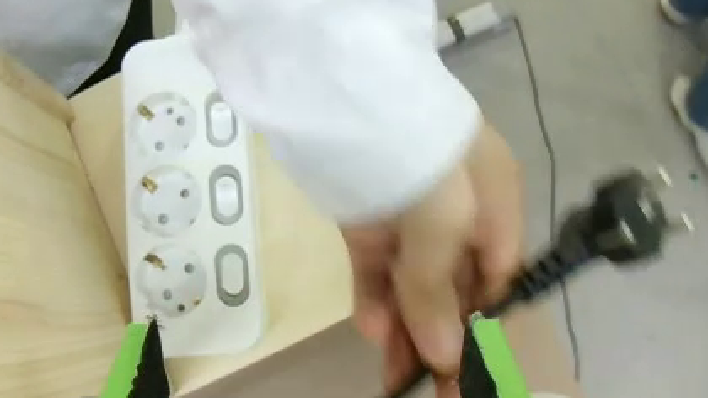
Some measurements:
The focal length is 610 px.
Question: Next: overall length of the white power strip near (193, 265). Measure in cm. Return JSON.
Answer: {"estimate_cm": 17.2}

